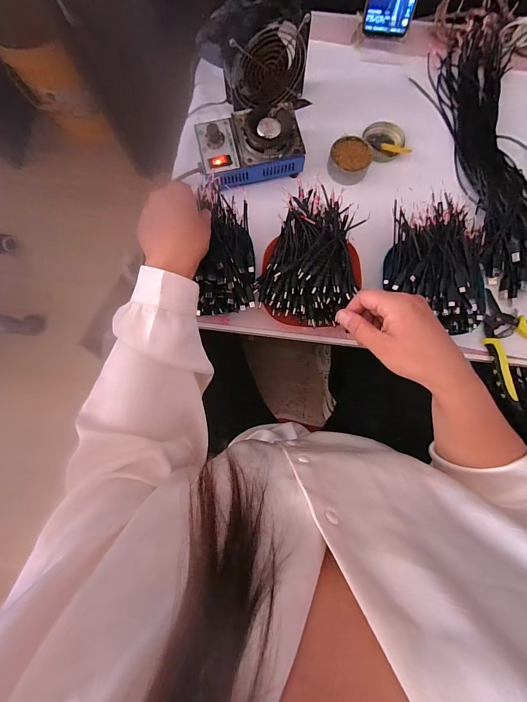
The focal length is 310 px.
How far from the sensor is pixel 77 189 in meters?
1.17

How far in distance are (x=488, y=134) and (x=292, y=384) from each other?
704mm

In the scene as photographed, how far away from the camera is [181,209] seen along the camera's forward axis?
332 mm

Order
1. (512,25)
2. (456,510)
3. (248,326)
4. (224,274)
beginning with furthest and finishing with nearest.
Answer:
1. (512,25)
2. (248,326)
3. (224,274)
4. (456,510)

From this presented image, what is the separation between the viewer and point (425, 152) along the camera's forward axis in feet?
1.65

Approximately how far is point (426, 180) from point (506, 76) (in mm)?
243

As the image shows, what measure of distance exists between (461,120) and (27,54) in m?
1.15

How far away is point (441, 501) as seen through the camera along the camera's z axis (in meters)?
0.26

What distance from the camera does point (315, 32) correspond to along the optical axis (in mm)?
550

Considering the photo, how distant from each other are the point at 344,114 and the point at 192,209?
367 mm

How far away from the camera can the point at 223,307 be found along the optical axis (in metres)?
0.42

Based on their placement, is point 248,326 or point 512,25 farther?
point 512,25

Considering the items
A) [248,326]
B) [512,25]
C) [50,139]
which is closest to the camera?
[248,326]

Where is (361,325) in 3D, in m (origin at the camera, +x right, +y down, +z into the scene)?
(0.099, -0.025, 0.319)

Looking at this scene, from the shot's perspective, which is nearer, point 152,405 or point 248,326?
point 152,405

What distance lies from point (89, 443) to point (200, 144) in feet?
1.41

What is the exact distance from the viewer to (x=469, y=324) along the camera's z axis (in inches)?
15.90

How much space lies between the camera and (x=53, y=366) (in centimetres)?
128.6

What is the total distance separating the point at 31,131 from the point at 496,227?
1333mm

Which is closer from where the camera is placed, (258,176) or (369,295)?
(369,295)

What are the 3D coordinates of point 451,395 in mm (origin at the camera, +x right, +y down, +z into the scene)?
(173, 41, 290)

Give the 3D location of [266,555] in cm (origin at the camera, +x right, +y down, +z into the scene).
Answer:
(0.2, 13.1, 20.1)

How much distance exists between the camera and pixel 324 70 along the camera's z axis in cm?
53.0
